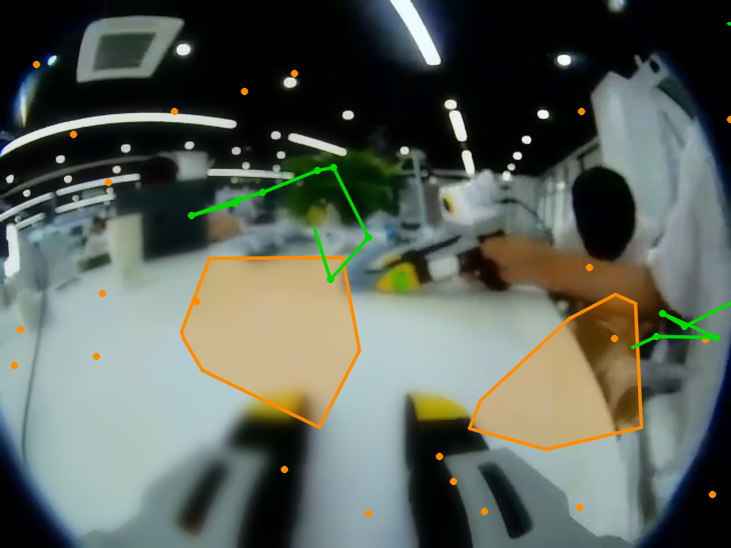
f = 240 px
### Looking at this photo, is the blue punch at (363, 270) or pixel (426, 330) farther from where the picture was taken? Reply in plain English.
Of the blue punch at (363, 270) and pixel (426, 330), the one farther from the camera is the blue punch at (363, 270).

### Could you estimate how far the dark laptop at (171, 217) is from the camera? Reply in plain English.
From the viewpoint of this photo, the dark laptop at (171, 217) is 546 mm away.

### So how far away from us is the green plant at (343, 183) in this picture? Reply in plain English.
The z-distance from the camera to the green plant at (343, 183) is 517 mm.

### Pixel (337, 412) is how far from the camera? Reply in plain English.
In this image, the depth of pixel (337, 412) is roughly 117 mm.

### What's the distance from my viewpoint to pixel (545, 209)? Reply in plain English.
The z-distance from the camera to pixel (545, 209) is 4287 mm.

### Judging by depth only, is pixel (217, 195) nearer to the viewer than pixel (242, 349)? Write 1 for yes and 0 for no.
0

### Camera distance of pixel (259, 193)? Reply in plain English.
Pixel (259, 193) sits 5226 mm from the camera.

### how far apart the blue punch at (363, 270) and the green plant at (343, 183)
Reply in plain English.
Taking depth into account, the blue punch at (363, 270) and the green plant at (343, 183) are 308 mm apart.

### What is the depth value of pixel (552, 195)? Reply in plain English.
Measured from the camera, pixel (552, 195) is 3962 mm away.

